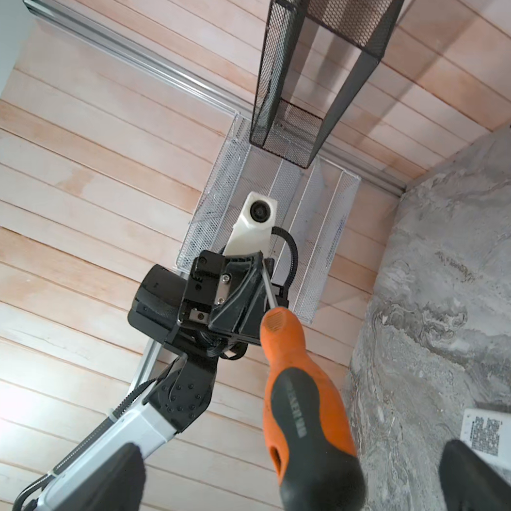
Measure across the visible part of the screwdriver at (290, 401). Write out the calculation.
True size ~ 2.7 cm
Endpoints: (263, 409), (336, 388)
Size in pixels = sqrt((336 - 263)**2 + (409 - 388)**2) = 76 px
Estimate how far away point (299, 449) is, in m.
0.101
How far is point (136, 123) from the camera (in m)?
0.764
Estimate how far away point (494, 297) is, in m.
0.416
